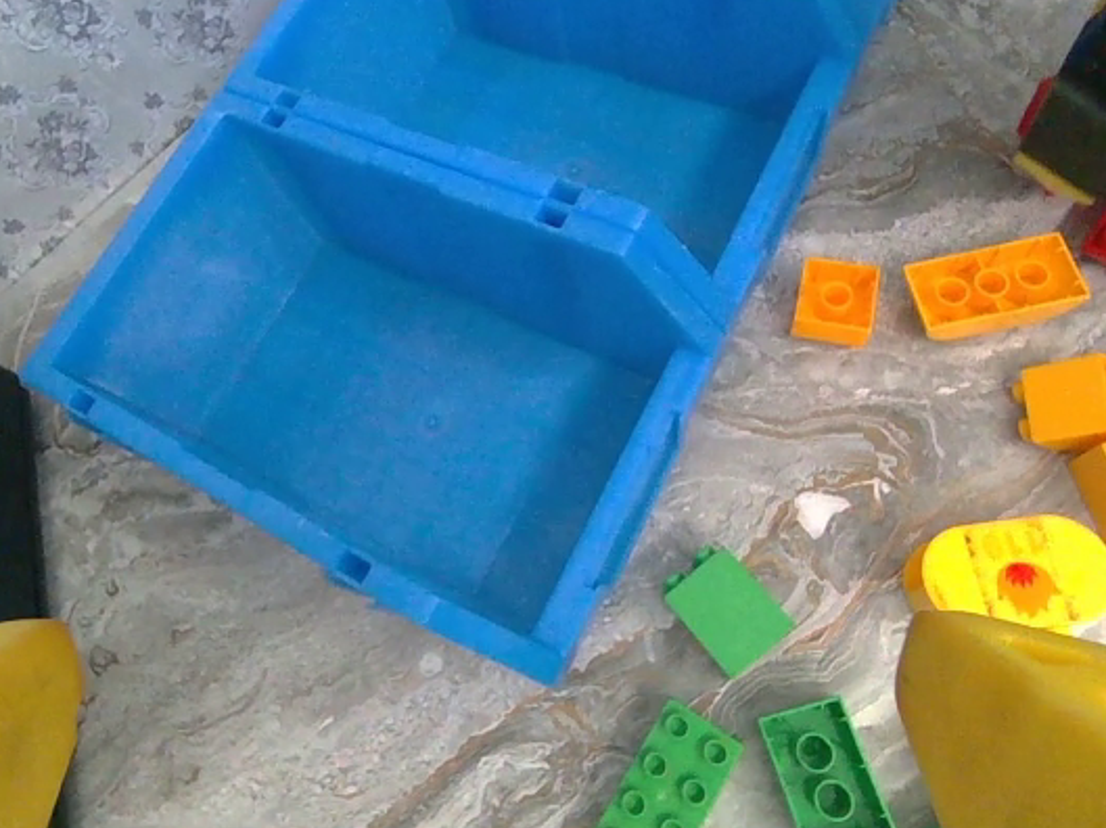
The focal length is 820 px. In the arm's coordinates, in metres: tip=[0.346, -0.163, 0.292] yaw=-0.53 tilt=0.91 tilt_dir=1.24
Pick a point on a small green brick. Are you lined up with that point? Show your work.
Small green brick: pixel (667, 791)
Going straight down, the gripper lands at: (650, 716)
Error right in the image ≈ 0.006 m
Error up in the image ≈ -0.026 m
Image right, in the arm's axes = (cos(yaw), sin(yaw)) = (cos(-0.53), sin(-0.53)) = (0.863, -0.506)
Image up, in the arm's axes = (-sin(yaw), cos(yaw)) = (0.506, 0.863)
Move = error right × image right + error up × image up = 0.006 × (0.863, -0.506) + (-0.026) × (0.506, 0.863) = (-0.008, -0.025) m
Target = tip + move = (0.346, -0.163) + (-0.008, -0.025) = (0.338, -0.188) m
Distance to move = √((-0.008)² + (-0.025)²) = 0.026 m
Lined up (within 0.02 m)? 0.026 ≥ 0.02, so no
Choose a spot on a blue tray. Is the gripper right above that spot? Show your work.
Blue tray: pixel (435, 373)
Going straight down, the gripper lands at: (650, 716)
Error right in the image ≈ -0.091 m
Error up in the image ≈ 0.158 m
Image right, in the arm's axes = (cos(yaw), sin(yaw)) = (cos(-0.53), sin(-0.53)) = (0.863, -0.506)
Image up, in the arm's axes = (-sin(yaw), cos(yaw)) = (0.506, 0.863)
Move = error right × image right + error up × image up = -0.091 × (0.863, -0.506) + 0.158 × (0.506, 0.863) = (0.001, 0.182) m
Target = tip + move = (0.346, -0.163) + (0.001, 0.182) = (0.347, 0.019) m
Distance to move = √(0.001² + 0.182²) = 0.182 m
Lined up (within 0.02 m)? 0.182 ≥ 0.02, so no
